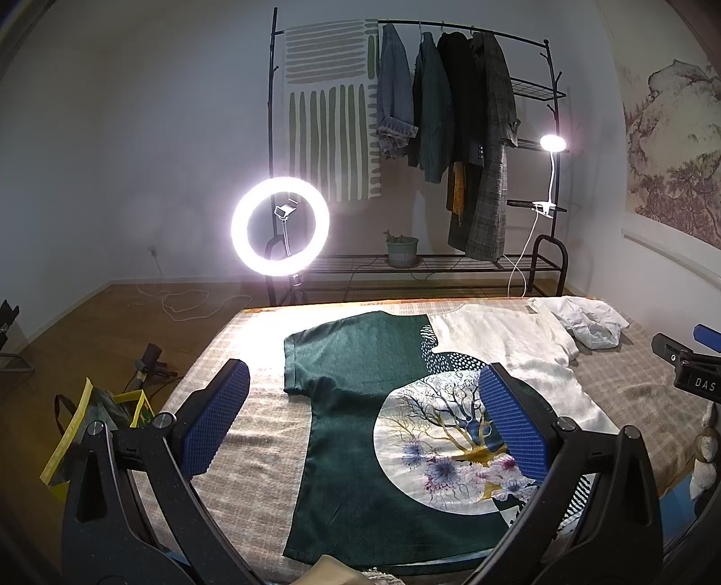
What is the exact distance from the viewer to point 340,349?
0.54 m

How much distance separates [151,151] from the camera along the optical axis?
4.618 ft

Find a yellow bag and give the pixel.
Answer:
(107,407)

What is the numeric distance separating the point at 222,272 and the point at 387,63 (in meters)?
1.58

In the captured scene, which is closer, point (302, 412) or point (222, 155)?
point (302, 412)

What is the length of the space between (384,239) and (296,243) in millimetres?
967

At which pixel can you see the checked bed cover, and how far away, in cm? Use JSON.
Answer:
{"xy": [253, 455], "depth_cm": 30.9}

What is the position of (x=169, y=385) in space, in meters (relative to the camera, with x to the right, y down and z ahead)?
(-0.725, 0.375, 0.811)

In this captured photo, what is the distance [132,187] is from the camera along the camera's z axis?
1.50 m

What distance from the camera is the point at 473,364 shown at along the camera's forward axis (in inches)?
18.22

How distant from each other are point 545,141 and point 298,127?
3.353 feet

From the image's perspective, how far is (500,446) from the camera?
28.9 cm

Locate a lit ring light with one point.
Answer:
[280, 225]

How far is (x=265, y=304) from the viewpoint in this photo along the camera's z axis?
4.695 feet

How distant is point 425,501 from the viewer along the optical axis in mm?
236

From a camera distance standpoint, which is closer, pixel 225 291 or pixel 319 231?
pixel 319 231

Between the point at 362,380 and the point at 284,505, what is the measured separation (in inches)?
9.75

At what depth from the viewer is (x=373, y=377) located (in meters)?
0.45

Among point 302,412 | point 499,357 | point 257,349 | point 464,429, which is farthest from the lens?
point 257,349

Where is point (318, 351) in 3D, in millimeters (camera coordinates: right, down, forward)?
(-86, 130, 536)
